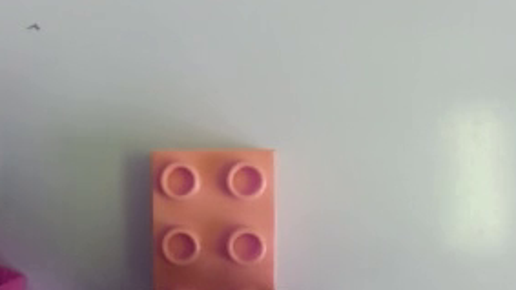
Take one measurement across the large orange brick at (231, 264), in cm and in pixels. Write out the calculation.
Physical size: about 3.2 cm
Opposite edges: (154, 264), (274, 264)
Apparent size = 274 - 154 = 120 px
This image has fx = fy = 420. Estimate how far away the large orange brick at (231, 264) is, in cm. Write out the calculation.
Distance = focal length * physical size / apparent size = 420 * 3.2 / 120 = 11.2 cm
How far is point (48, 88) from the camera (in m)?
0.122
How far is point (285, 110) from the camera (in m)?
0.119
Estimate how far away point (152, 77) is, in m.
0.120
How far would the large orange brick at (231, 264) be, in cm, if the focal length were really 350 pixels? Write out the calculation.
Distance = focal length * physical size / apparent size = 350 * 3.2 / 120 = 9.3 cm
